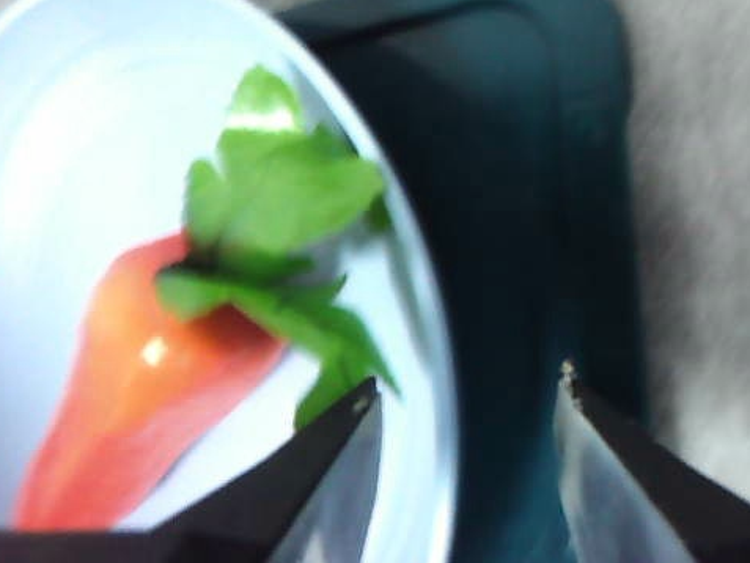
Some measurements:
Gripper shoves the carrot at (x=154, y=378) sideways, camera view: which way does it go, left or right?
left

If the image gets a direction arrow showing which way the gripper must move to reach the carrot at (x=154, y=378), does it point right or left?
left

